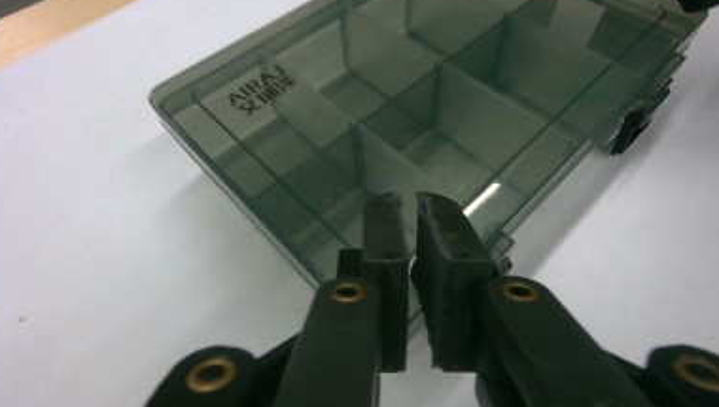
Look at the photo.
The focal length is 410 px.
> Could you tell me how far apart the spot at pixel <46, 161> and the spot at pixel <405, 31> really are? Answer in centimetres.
20.6 cm
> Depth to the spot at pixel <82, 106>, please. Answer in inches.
9.1 in
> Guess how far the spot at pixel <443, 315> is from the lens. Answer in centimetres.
7.3 cm
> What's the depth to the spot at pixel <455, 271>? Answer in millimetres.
72 mm
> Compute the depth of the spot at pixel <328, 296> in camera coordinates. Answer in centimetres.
6.8 cm
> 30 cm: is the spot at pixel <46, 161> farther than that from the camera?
No
